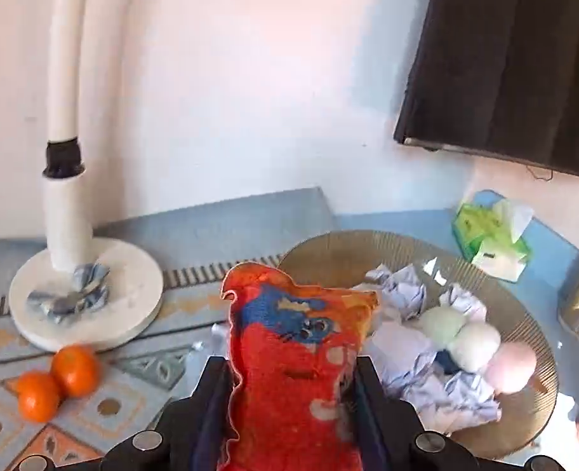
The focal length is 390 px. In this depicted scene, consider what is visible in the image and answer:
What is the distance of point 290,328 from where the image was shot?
0.378 ft

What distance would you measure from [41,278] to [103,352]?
10.7cm

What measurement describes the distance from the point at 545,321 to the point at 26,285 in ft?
2.154

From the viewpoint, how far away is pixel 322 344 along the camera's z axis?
112 millimetres

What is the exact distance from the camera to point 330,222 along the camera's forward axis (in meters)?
0.543

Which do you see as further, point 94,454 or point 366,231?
point 366,231

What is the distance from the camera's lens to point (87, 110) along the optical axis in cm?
35.2

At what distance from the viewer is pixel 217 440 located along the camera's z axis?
0.089 m

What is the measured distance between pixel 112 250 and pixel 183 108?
17.3 cm

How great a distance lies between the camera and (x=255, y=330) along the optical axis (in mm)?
114

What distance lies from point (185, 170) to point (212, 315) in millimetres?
182

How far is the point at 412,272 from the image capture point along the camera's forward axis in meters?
0.395

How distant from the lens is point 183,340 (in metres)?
0.331

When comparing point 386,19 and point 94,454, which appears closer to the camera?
point 94,454

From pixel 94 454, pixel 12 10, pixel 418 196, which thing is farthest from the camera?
pixel 418 196

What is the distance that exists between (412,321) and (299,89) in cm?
30.2

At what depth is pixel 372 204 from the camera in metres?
0.634

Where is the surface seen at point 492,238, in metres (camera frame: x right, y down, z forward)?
(0.303, -0.001, 0.527)

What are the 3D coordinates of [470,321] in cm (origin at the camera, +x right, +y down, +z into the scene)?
(16.3, 7.4, 31.7)

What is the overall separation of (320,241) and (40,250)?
1.027 feet

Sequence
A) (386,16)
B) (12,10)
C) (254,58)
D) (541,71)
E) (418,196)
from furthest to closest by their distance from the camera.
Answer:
(418,196), (541,71), (386,16), (254,58), (12,10)

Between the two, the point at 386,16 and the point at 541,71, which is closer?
the point at 386,16

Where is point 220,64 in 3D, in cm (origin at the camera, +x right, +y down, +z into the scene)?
(-7.5, -19.0, 39.8)
